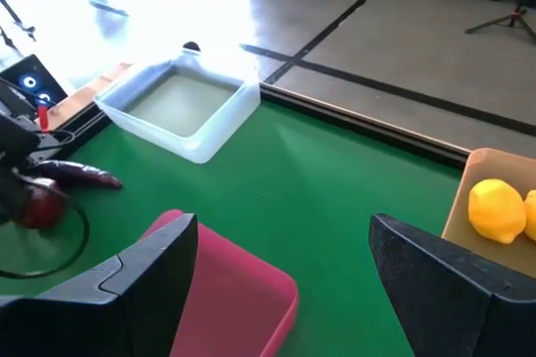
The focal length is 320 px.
You're trying to reach the lemon near (495,201). Move left or right?
Right.

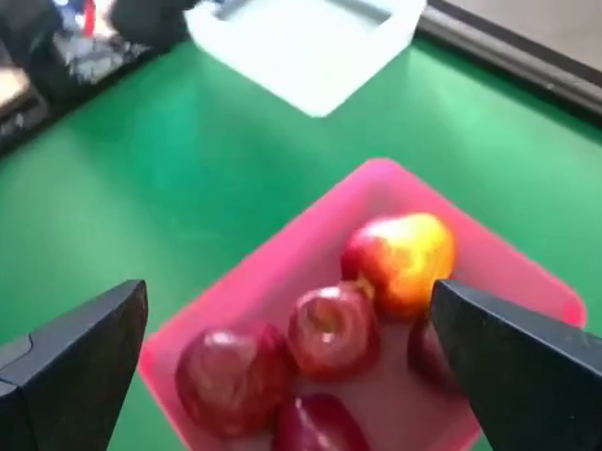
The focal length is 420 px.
You're trying to reach the glossy red apple near (318,434). Move left or right?
Right.

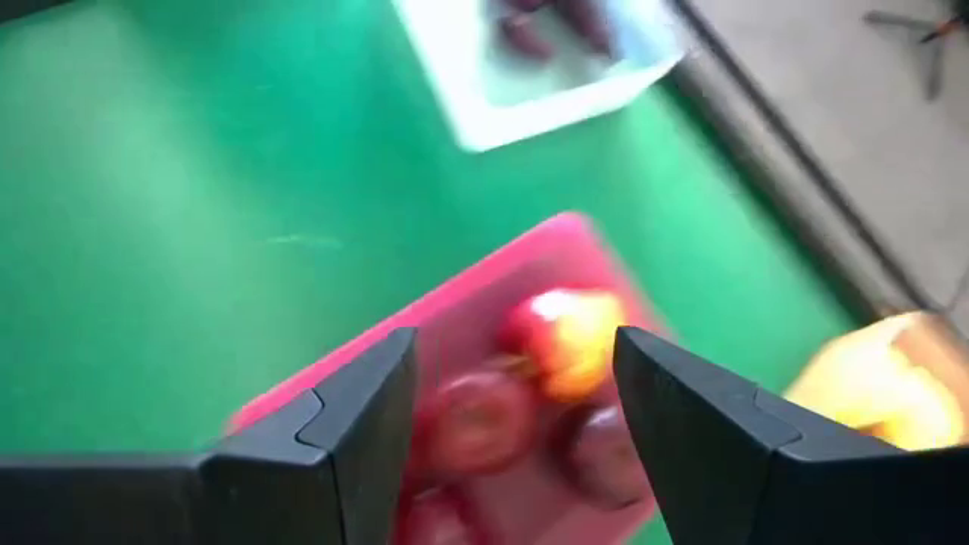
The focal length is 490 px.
You're trying to reach the pink-red tray near (556,258). Move left or right?
Right.

